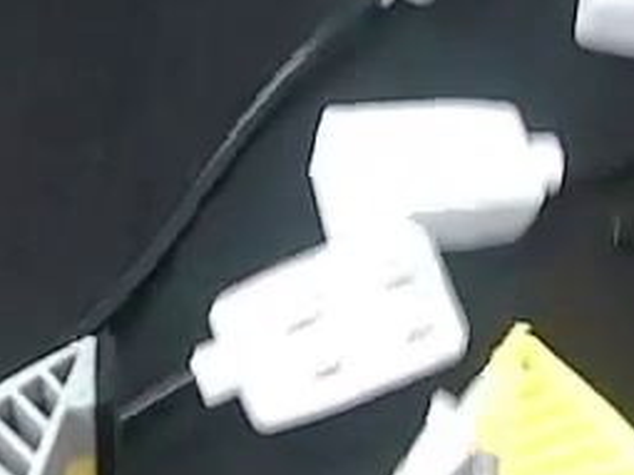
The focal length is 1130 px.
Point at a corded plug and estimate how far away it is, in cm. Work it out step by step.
Position in the image: (354, 319)
Opposite edges: (197, 386), (448, 278)
Span in the image = √((448 − 197)² + (386 − 278)²) = 273 px
True span ≈ 5.7 cm
Depth = focal length × true span ÷ span in the image = 1130 × 5.7 ÷ 273 = 23.6 cm
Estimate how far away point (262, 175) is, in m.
0.275
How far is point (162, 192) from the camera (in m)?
0.274
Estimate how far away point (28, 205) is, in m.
0.275
